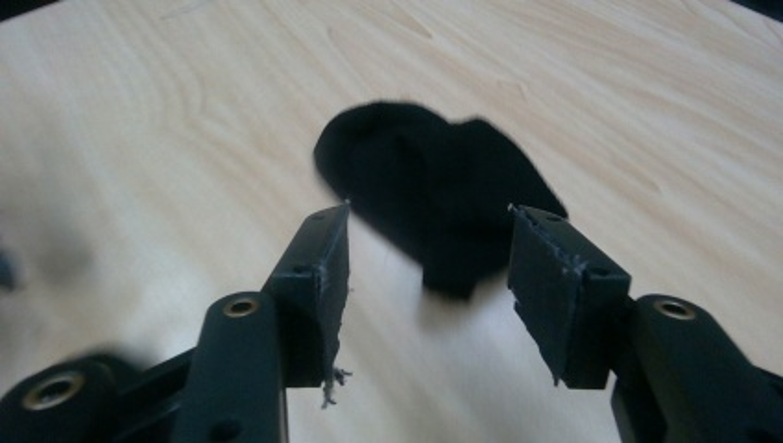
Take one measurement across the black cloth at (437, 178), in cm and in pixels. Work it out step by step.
True span ≈ 7.9 cm
Edges: (381, 233), (493, 126)
Span in pixels = √((493 - 381)² + (233 - 126)²) = 155 px
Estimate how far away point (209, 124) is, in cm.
24.8
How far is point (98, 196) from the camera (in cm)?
22.2
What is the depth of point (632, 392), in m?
0.066
